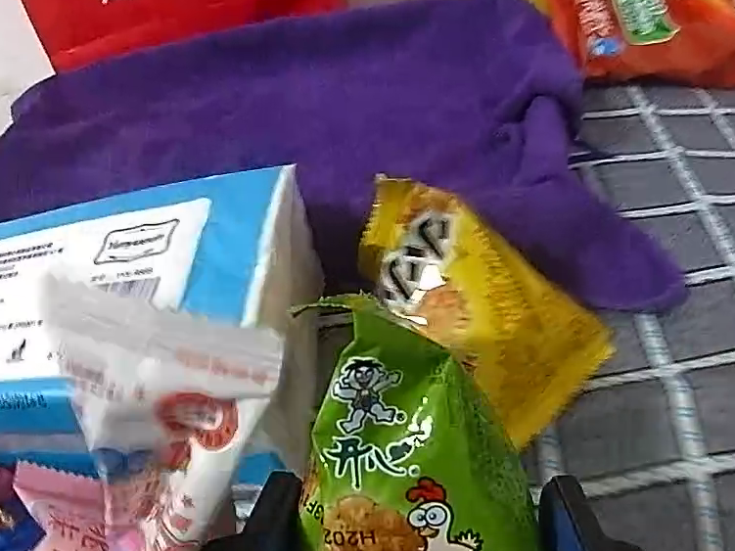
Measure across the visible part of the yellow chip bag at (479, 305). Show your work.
Actual size ≈ 8.2 cm
Edge pixels: (374, 201), (572, 398)
Size in the image = √((572 - 374)² + (398 - 201)²) = 279 px
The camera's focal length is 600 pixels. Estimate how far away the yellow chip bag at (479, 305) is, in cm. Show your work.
Depth = focal length · actual size / size in the image = 600 · 8.2 / 279 = 17.6 cm
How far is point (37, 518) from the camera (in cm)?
13.6
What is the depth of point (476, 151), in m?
0.267
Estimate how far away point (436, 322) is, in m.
0.166
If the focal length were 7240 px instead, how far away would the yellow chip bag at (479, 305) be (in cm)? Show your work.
Depth = focal length · actual size / size in the image = 7240 · 8.2 / 279 = 212.8 cm
